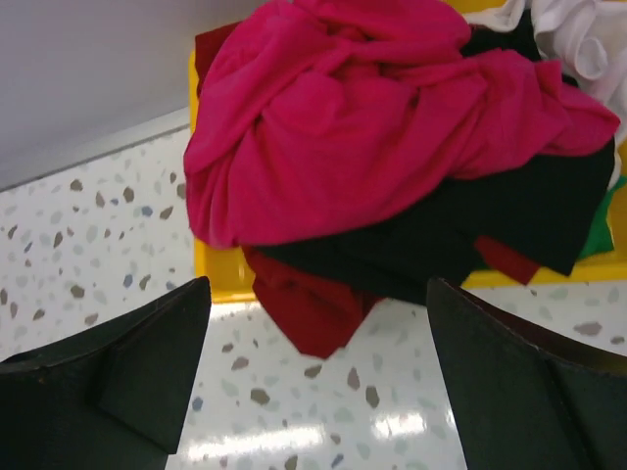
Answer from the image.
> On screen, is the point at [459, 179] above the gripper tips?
Yes.
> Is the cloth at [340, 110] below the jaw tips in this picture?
No.
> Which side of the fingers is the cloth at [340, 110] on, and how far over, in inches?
Around 0.5 in right.
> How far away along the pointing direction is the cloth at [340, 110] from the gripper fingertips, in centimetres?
12.1 cm in the pointing direction.
